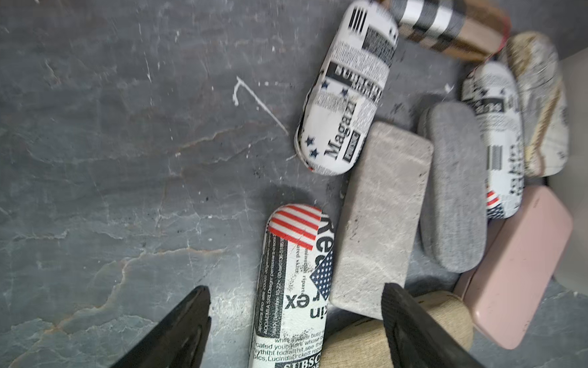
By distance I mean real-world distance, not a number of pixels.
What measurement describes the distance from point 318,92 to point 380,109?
85 mm

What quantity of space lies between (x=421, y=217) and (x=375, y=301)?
0.097 metres

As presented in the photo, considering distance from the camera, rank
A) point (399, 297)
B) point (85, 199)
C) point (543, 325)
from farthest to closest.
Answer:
1. point (543, 325)
2. point (85, 199)
3. point (399, 297)

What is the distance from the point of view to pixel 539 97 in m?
0.241

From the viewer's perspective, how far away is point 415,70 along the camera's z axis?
24.9 cm

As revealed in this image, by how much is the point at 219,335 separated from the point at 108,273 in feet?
0.343

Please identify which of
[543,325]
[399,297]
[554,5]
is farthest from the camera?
[554,5]

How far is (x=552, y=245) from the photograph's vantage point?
24.2 cm

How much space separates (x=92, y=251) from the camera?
185 millimetres

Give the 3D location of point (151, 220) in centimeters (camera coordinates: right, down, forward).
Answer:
(-12.2, 2.9, 19.4)

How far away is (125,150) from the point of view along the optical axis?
19.1cm

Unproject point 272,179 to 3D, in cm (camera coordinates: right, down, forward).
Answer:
(-2.0, -0.5, 21.5)

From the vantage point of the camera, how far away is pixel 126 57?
192 millimetres

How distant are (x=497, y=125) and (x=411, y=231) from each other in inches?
5.56

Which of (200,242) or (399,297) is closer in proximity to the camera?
(399,297)

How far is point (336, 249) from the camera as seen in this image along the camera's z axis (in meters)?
0.203

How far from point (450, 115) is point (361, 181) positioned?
4.56 inches

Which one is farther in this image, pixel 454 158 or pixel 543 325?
pixel 543 325

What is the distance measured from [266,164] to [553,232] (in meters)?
0.321

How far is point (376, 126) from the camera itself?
20.3 cm

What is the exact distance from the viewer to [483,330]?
23.1 cm

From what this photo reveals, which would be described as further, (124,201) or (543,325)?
(543,325)

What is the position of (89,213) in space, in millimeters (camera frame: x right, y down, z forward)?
(-167, 23, 185)
